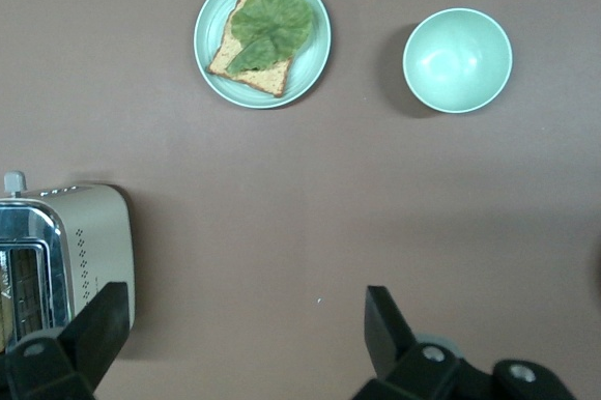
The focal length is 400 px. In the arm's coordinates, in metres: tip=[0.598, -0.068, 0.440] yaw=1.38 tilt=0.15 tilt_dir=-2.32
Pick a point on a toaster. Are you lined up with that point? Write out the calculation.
Toaster: pixel (58, 241)
Where the gripper would land: (304, 194)
Error right in the image ≈ -0.278 m
Error up in the image ≈ -0.035 m
Image right, in the arm's axes = (cos(yaw), sin(yaw)) = (cos(1.38), sin(1.38)) = (0.190, 0.982)
Image up, in the arm's axes = (-sin(yaw), cos(yaw)) = (-0.982, 0.190)
Move = error right * image right + error up * image up = -0.278 * (0.190, 0.982) + (-0.035) * (-0.982, 0.190) = (-0.018, -0.280) m
New position = tip + move = (0.598, -0.068) + (-0.018, -0.280) = (0.580, -0.348) m
Length of the move = sqrt((-0.018)^2 + (-0.280)^2) = 0.281 m
Lined up (within 0.02 m)? 0.281 >= 0.02, so no
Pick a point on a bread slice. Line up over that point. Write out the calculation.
Bread slice: pixel (270, 81)
Where the gripper would land: (304, 194)
Error right in the image ≈ -0.043 m
Error up in the image ≈ 0.166 m
Image right, in the arm's axes = (cos(yaw), sin(yaw)) = (cos(1.38), sin(1.38)) = (0.190, 0.982)
Image up, in the arm's axes = (-sin(yaw), cos(yaw)) = (-0.982, 0.190)
Move = error right * image right + error up * image up = -0.043 * (0.190, 0.982) + 0.166 * (-0.982, 0.190) = (-0.171, -0.011) m
New position = tip + move = (0.598, -0.068) + (-0.171, -0.011) = (0.427, -0.079) m
Length of the move = sqrt((-0.171)^2 + (-0.011)^2) = 0.171 m
Lined up already (within 0.02 m)? 0.171 >= 0.02, so no
